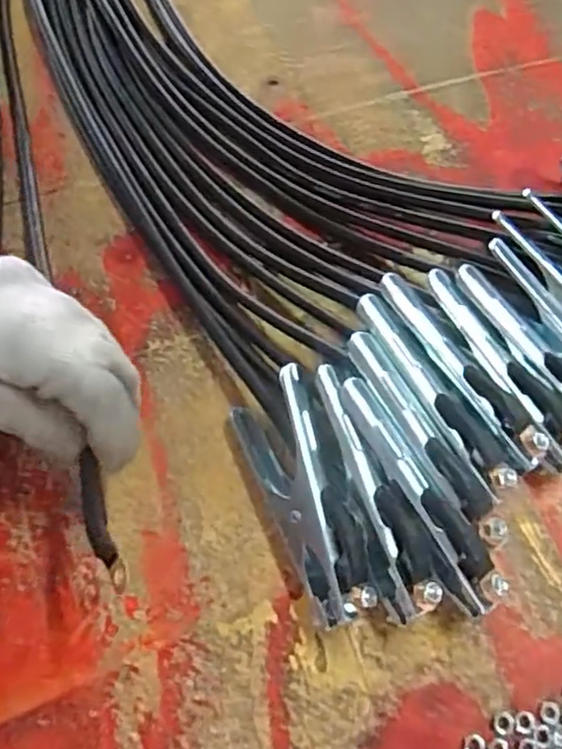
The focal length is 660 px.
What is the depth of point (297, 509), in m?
0.34
